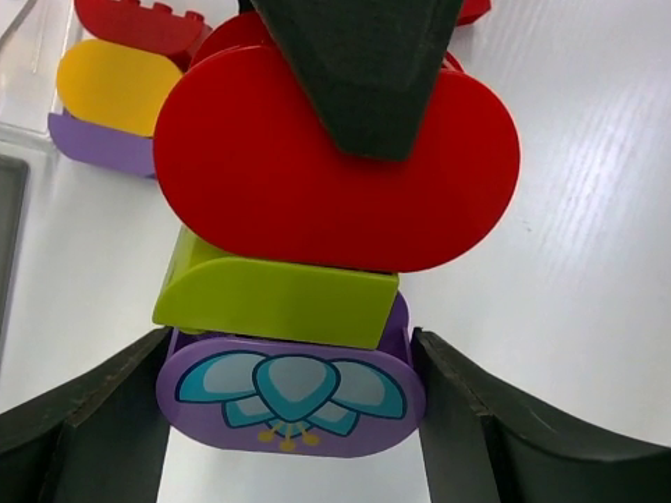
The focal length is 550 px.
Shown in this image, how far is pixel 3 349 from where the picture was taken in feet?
0.965

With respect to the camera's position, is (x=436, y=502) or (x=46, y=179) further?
(x=46, y=179)

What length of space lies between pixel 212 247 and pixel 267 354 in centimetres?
2.7

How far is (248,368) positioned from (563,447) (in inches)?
2.74

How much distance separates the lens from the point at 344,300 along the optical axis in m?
0.109

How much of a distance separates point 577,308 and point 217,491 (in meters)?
0.217

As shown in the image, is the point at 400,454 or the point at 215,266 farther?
the point at 400,454

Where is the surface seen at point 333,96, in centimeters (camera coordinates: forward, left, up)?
(8.1, 0.0, 2.3)

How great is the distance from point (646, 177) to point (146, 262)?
0.858 ft

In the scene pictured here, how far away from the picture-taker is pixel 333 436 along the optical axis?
0.132 m

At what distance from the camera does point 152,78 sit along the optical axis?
0.830 feet

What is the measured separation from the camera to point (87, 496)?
86 millimetres

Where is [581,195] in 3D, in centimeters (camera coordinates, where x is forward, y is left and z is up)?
(28.1, -12.4, 2.8)

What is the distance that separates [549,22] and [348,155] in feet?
0.762

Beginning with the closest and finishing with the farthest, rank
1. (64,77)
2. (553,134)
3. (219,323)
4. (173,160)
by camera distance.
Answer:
(173,160), (219,323), (64,77), (553,134)

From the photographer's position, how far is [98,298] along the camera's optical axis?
291mm

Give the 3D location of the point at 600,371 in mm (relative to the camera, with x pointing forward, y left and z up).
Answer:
(285, -138, -63)

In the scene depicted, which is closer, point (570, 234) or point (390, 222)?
point (390, 222)

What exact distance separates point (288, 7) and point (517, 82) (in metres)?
0.235

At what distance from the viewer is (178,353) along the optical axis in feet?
0.382

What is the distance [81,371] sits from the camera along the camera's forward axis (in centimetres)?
29.4

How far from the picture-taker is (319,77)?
78 mm

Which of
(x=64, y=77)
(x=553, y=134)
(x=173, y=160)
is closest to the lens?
(x=173, y=160)
